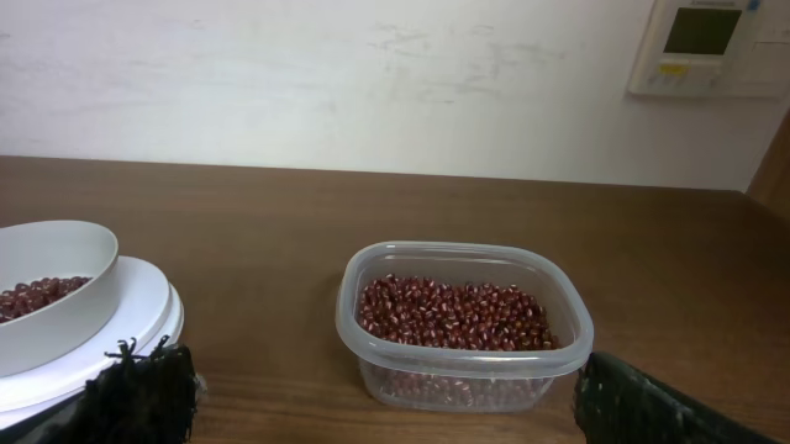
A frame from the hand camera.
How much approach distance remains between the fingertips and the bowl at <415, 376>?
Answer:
108 millimeters
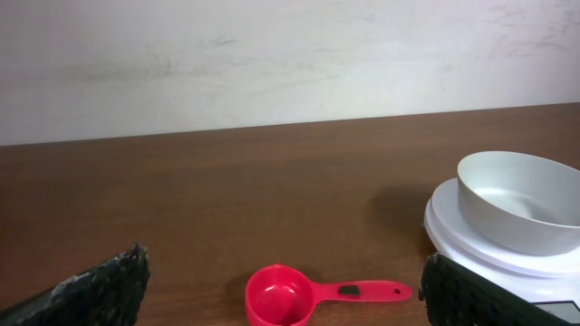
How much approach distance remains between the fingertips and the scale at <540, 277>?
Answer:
113 millimeters
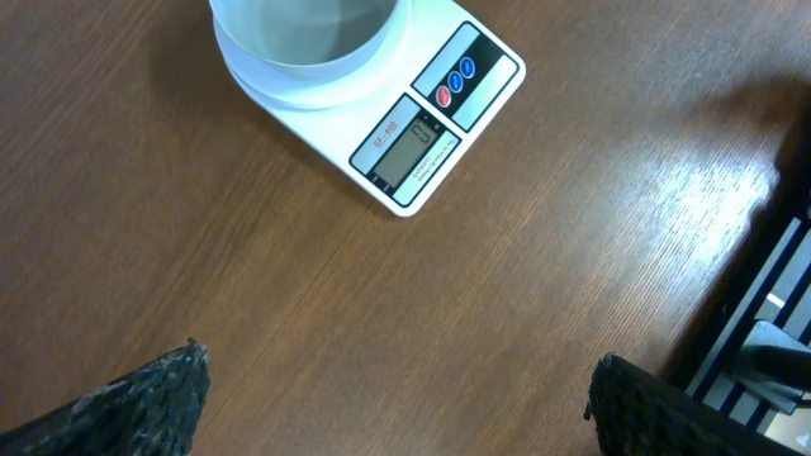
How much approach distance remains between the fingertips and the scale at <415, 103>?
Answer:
243 millimeters
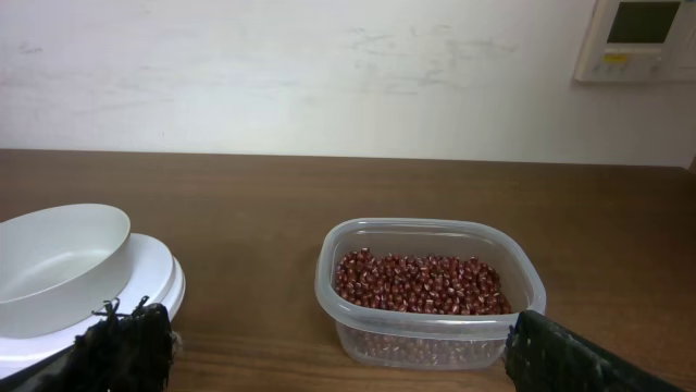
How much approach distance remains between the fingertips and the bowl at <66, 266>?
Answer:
178 millimeters
